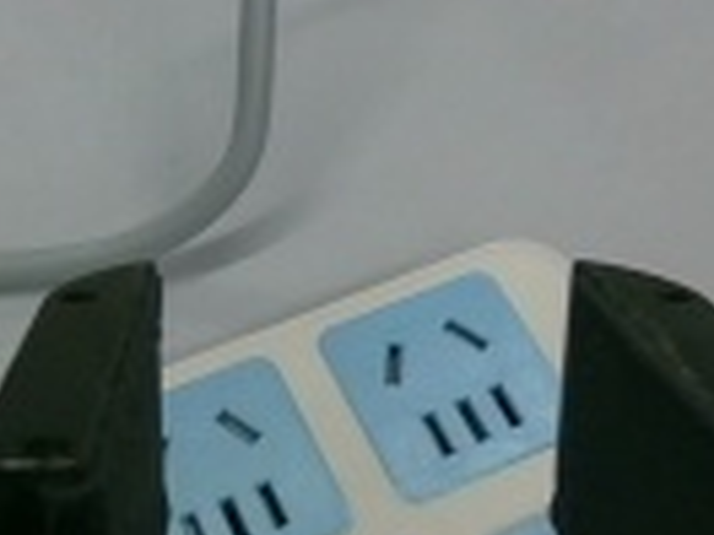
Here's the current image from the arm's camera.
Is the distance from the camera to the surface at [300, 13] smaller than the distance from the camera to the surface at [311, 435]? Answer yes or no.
no
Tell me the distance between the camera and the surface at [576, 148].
269 mm
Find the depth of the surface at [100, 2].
282 mm
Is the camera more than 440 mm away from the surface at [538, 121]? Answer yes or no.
no
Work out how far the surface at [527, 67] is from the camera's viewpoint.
282 mm
